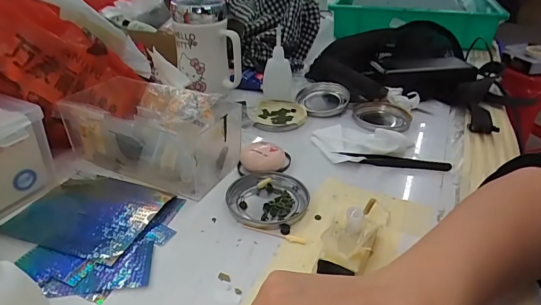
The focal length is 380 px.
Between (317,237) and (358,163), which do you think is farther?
(358,163)

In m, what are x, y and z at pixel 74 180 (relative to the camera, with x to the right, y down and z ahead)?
(-0.207, 0.030, 0.401)

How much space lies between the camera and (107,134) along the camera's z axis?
1.276 feet

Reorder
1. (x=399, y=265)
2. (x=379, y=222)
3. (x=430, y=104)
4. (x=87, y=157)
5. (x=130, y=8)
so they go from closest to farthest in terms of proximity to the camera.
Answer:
(x=399, y=265) → (x=379, y=222) → (x=87, y=157) → (x=430, y=104) → (x=130, y=8)

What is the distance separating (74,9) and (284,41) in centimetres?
35.0

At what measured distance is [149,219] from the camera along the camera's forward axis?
34.5 centimetres

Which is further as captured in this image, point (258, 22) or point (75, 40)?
point (258, 22)

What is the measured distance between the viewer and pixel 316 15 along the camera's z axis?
71.7 centimetres

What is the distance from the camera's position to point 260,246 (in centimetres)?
32.3

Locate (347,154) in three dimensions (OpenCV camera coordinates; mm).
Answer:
(91, 3, 445)

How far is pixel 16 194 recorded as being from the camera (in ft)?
1.165

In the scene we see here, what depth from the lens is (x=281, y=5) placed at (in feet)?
2.254

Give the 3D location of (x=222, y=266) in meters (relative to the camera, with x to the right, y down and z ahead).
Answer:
(-0.038, 0.092, 0.304)

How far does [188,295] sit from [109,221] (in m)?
0.112

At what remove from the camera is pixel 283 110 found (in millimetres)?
546

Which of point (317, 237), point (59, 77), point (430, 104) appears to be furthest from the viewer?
point (430, 104)

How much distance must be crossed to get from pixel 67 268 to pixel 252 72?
43.2 centimetres

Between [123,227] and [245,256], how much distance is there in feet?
0.364

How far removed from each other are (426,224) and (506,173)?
0.081 metres

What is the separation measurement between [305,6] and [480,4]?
77.0 cm

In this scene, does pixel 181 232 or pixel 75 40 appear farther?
pixel 75 40

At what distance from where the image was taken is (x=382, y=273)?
0.687 feet

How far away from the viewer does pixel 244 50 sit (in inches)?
26.39
